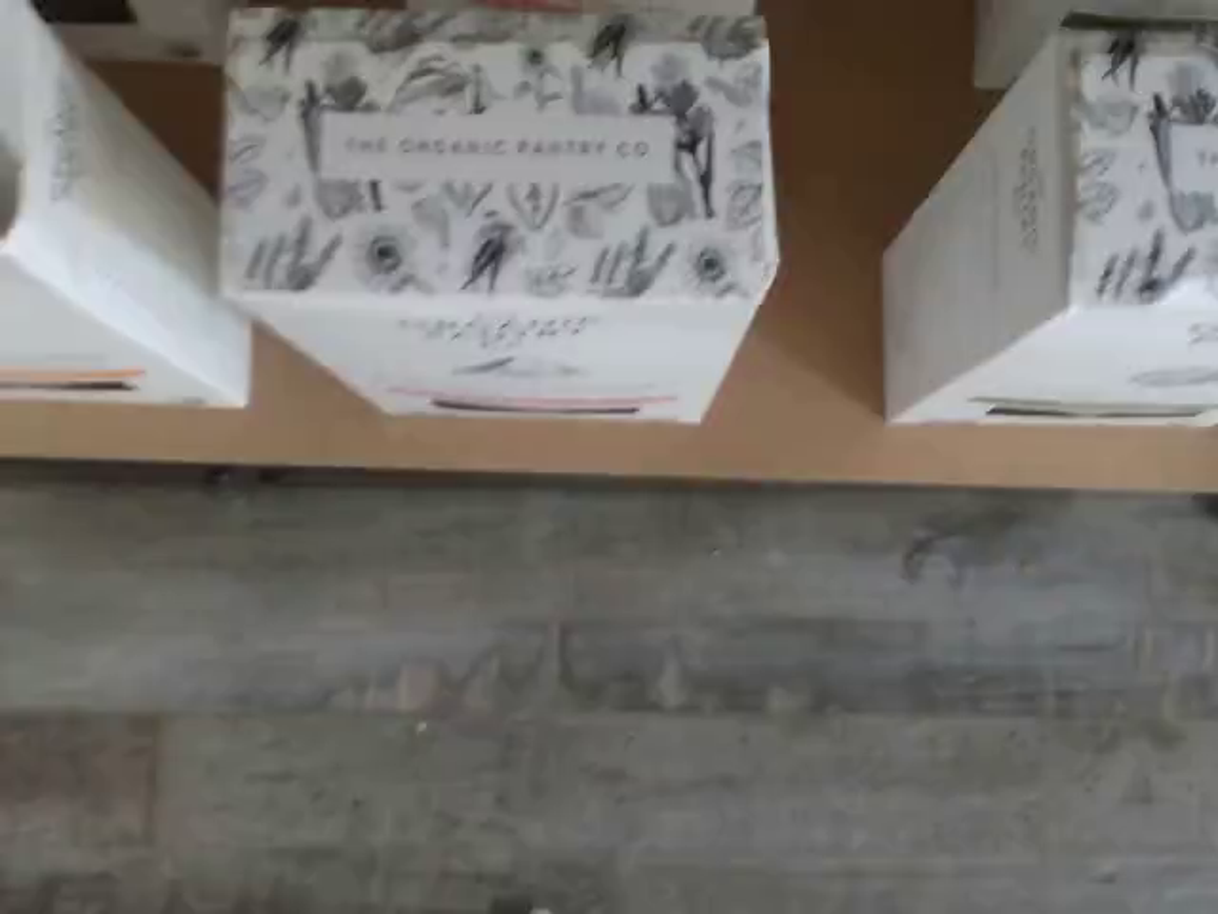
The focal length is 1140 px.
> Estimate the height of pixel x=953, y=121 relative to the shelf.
About 0.000 m
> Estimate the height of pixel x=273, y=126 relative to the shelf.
About 0.184 m
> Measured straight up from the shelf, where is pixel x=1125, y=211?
About 0.188 m
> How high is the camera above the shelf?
About 0.429 m
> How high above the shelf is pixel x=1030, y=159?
About 0.166 m
